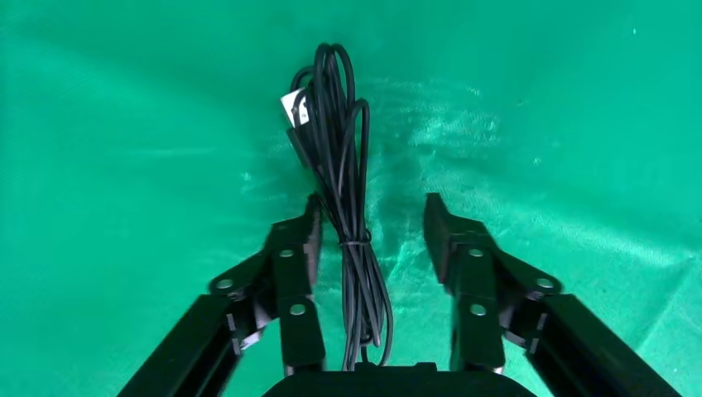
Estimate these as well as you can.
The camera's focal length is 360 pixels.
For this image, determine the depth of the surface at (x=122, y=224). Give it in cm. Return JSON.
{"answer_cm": 17.0}
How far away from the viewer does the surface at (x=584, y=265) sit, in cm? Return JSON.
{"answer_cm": 19.1}
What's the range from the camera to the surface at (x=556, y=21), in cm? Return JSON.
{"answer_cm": 15.7}
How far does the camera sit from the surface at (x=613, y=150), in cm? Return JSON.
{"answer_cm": 17.5}
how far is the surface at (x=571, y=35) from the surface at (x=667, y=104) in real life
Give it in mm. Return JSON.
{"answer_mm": 61}
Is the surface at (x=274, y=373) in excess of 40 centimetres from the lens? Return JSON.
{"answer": false}
